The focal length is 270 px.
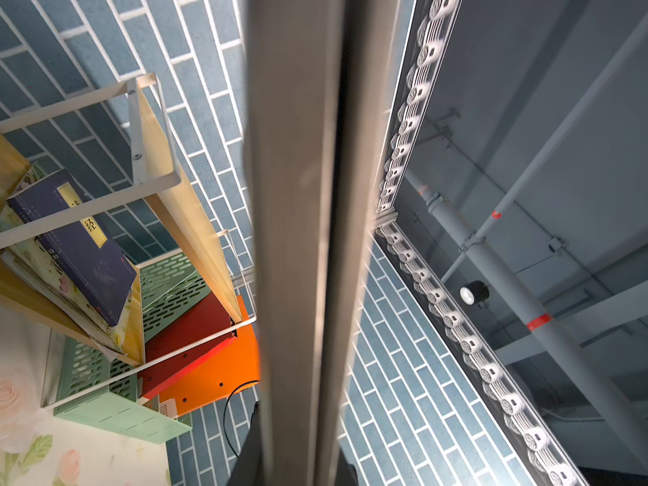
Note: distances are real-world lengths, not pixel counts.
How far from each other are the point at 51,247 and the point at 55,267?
24 mm

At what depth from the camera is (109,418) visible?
0.448m

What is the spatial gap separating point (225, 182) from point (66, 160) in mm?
294

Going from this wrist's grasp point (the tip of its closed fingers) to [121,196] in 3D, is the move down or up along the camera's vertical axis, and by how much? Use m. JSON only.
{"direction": "up", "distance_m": 0.092}

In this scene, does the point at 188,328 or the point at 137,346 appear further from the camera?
the point at 188,328

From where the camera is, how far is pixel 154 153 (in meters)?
0.255

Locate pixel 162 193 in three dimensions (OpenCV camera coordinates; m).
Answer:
(-0.152, -0.043, 0.240)

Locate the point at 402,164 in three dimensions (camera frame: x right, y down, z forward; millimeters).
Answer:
(231, -221, 885)

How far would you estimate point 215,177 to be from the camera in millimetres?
610

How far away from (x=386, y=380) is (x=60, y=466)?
73.3cm

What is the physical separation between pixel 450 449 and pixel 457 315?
13.58 inches

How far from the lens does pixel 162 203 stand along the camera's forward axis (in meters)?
0.234

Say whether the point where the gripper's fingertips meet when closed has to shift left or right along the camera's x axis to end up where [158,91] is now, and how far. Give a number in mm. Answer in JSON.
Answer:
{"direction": "left", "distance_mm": 218}

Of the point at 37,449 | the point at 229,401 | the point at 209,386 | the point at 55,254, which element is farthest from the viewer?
the point at 229,401

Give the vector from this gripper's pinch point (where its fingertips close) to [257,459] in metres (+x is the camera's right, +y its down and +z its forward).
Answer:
(-0.004, -0.006, -0.029)

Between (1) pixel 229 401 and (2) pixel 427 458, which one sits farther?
(1) pixel 229 401

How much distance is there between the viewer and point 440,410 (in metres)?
0.758

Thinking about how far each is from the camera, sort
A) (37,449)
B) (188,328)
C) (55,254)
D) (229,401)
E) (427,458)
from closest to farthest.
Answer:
(55,254)
(37,449)
(188,328)
(427,458)
(229,401)

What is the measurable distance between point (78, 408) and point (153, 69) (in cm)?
53.2

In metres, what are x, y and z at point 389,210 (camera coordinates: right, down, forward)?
(0.231, -0.107, 1.053)

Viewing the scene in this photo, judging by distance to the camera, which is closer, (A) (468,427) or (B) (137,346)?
(B) (137,346)

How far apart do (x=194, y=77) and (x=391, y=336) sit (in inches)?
31.20

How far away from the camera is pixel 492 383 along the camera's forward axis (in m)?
0.793

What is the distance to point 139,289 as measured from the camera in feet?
1.608

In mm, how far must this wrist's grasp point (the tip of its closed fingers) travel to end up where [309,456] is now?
37

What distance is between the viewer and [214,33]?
42.6cm

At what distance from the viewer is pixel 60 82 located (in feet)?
1.216
